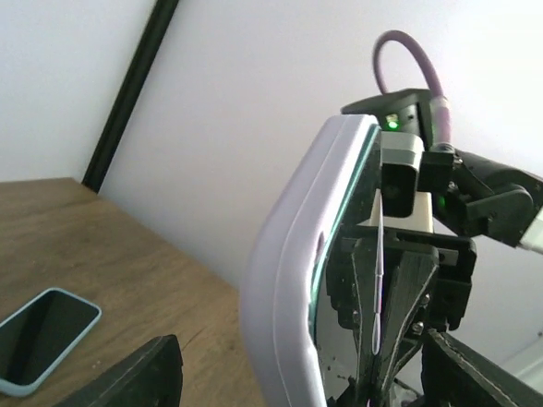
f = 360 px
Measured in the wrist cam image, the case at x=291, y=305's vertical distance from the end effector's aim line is 36 mm up.
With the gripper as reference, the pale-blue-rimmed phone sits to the left.
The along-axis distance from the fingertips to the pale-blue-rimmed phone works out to 243 mm.
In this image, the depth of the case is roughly 57 mm.
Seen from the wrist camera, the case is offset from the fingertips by 2 mm to the left.
